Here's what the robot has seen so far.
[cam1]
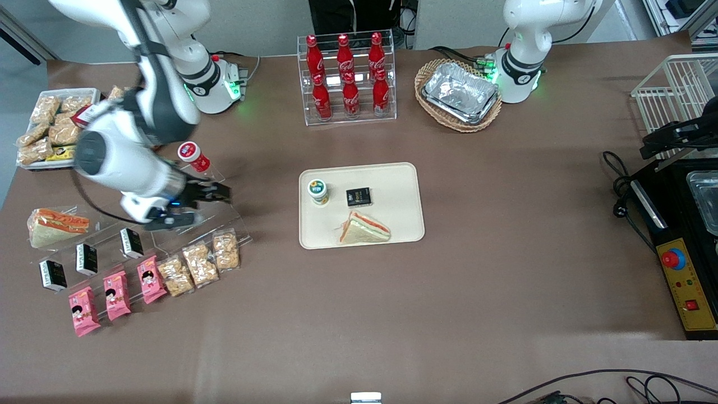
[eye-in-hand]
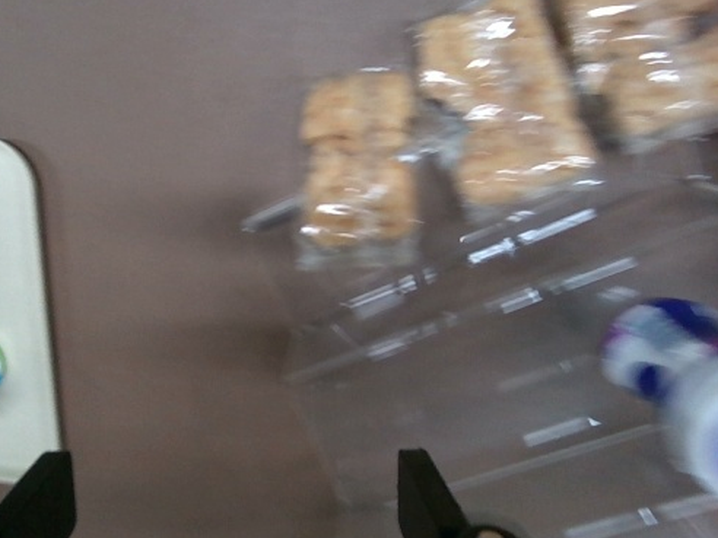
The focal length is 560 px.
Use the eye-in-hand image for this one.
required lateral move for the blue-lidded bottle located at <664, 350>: right
